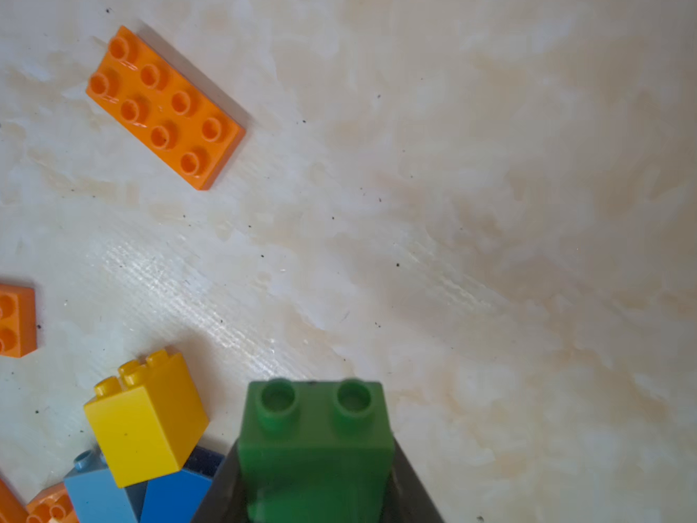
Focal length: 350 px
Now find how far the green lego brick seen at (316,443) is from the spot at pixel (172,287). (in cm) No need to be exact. 13 centimetres
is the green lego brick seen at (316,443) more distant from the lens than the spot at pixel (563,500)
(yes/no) no
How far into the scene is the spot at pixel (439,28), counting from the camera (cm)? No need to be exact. 15 centimetres
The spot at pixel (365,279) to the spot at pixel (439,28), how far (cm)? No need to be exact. 10 centimetres
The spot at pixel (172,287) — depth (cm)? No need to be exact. 16 centimetres
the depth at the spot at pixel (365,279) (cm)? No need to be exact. 16 centimetres
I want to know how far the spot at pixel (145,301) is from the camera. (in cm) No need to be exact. 17 centimetres
